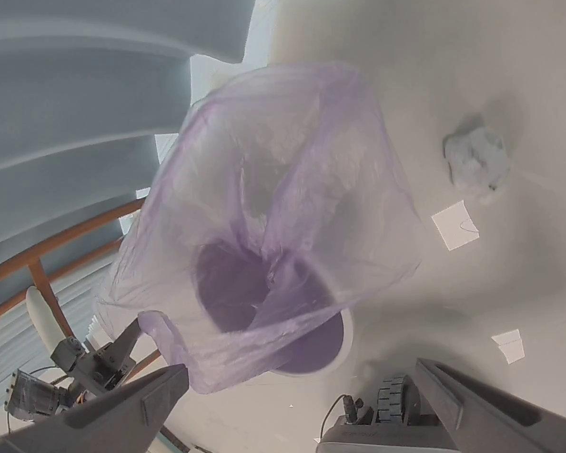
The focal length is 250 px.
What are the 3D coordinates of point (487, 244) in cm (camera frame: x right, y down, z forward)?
(34.1, 2.3, 33.3)

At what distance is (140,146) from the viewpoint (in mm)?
548

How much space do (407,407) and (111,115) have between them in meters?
0.802

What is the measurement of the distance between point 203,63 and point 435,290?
0.664 meters

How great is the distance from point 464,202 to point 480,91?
0.573 ft

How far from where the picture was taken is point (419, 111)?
13.03 inches

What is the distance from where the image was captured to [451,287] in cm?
38.5

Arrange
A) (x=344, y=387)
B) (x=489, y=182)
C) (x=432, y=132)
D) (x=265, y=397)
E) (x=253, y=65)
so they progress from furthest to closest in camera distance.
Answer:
(x=265, y=397), (x=344, y=387), (x=253, y=65), (x=432, y=132), (x=489, y=182)

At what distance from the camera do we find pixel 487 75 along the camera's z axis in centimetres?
26.2

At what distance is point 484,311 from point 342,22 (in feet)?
1.892

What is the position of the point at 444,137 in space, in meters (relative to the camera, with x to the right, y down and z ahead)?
(0.244, -0.141, 0.324)

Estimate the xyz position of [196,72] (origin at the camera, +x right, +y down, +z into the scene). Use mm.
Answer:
(-189, -330, 476)

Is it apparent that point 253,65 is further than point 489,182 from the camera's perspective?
Yes

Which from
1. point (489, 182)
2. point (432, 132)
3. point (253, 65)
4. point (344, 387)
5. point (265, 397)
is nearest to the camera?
point (489, 182)

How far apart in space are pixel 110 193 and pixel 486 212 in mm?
745

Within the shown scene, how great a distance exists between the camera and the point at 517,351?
338 millimetres

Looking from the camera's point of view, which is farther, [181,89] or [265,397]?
[265,397]

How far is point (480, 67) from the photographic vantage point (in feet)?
0.862

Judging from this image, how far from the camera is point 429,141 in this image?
0.337 meters

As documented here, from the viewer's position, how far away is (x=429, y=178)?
0.355 metres

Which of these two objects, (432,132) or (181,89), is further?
(181,89)

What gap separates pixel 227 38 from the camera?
348mm

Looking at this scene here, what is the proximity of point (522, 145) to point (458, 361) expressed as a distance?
448mm
